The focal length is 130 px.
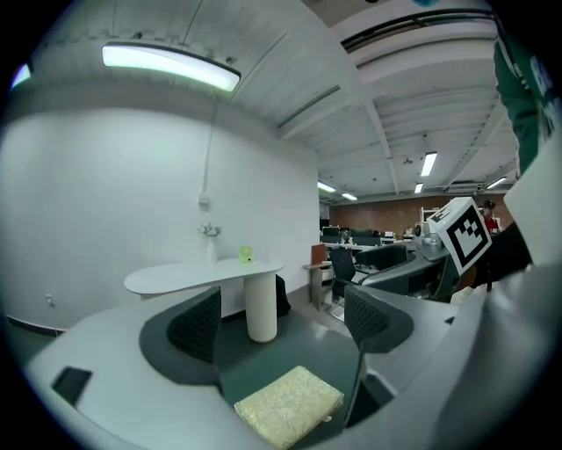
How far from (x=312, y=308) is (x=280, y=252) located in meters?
1.169

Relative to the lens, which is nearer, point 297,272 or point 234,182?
point 234,182

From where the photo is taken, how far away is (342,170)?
134.12 inches

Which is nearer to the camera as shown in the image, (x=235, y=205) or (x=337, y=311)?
(x=235, y=205)

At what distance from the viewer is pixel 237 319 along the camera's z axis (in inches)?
52.59

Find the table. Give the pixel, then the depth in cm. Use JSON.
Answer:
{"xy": [203, 274], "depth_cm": 81.7}

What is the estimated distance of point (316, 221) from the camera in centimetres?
252.1

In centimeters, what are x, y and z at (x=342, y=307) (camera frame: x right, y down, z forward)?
(100.6, 145.8, 197.2)

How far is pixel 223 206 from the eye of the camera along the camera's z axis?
1.339m

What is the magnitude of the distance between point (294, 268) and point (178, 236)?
165.4 cm

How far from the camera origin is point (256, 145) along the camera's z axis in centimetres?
163.2

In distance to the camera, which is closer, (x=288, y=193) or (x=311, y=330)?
(x=311, y=330)

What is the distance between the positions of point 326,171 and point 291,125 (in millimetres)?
2174

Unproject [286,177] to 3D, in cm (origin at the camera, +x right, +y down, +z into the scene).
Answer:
(4.1, -72.1, 199.5)

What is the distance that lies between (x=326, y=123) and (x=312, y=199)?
136.7 cm

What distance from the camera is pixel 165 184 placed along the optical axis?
951 millimetres

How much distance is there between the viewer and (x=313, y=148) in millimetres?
2593

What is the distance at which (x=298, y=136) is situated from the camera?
2.205 meters

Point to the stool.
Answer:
(289, 403)
